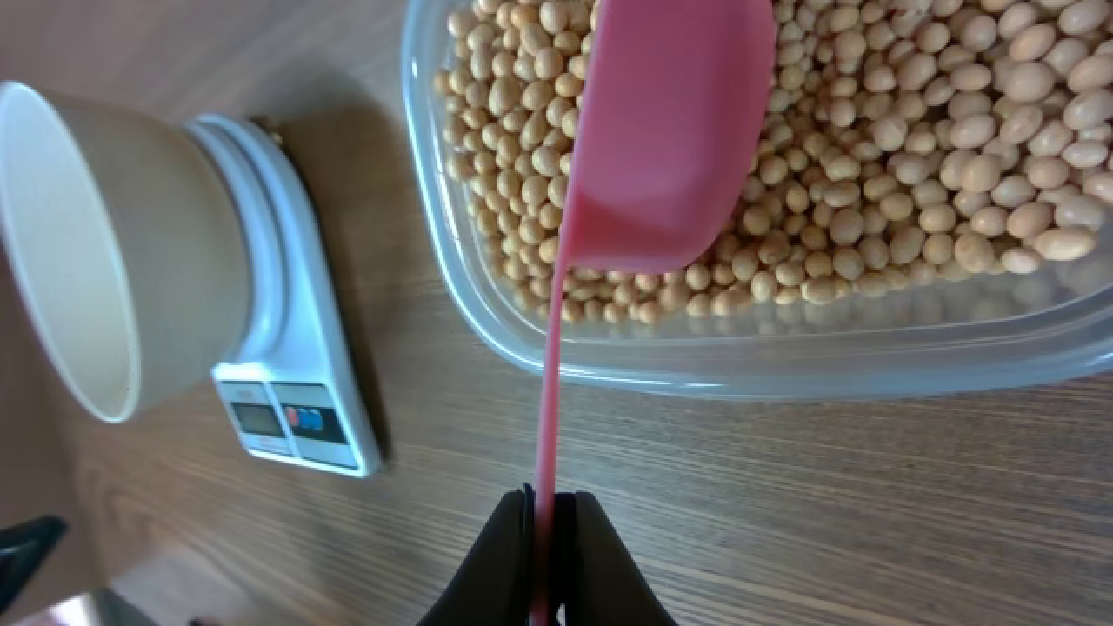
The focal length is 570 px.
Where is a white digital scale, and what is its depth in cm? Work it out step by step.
Position in the image: (284, 381)
Endpoints: (213, 114), (310, 466)
Span in pixels = √((310 - 213)² + (466 - 114)²) = 365 px
Physical span ≈ 21.5 cm
Distance from the camera = focal length × physical span / span in pixels = 570 × 21.5 / 365 = 33.6 cm
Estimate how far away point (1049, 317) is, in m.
0.089
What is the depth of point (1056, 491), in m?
0.146
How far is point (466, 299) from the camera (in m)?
0.155
